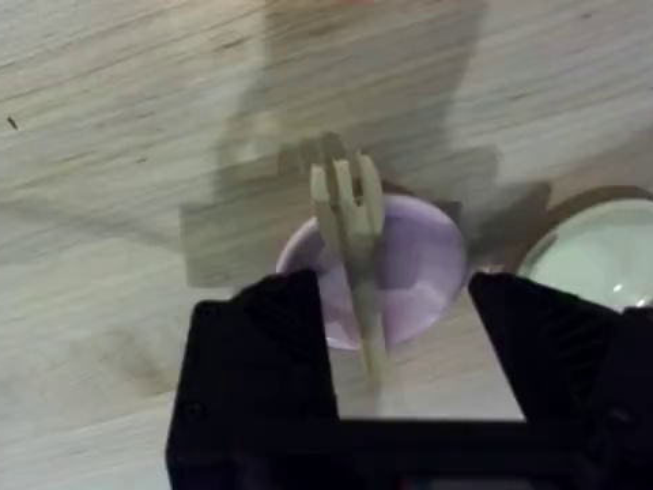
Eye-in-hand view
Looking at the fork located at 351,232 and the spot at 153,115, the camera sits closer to the spot at 153,115.
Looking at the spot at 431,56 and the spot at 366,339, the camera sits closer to the spot at 431,56.
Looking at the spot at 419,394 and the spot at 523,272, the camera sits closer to the spot at 523,272.
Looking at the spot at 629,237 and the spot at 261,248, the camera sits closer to the spot at 261,248.
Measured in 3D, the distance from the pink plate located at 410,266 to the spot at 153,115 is 12.0 centimeters.
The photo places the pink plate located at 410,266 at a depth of 21.5 centimeters.
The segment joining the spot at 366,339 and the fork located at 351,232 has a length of 4.9 centimeters.
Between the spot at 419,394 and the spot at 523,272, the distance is 9.2 centimeters.
